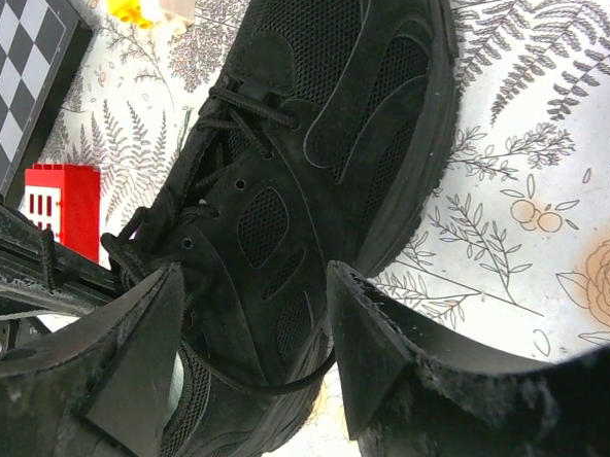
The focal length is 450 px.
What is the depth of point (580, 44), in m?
0.171
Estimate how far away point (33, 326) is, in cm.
44.0
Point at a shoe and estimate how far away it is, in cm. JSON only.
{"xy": [308, 169], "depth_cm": 17.1}
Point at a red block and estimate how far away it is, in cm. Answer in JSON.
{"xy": [62, 184], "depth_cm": 34.2}
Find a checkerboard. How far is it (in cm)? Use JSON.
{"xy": [5, 35], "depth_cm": 41.4}
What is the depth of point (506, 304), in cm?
19.0
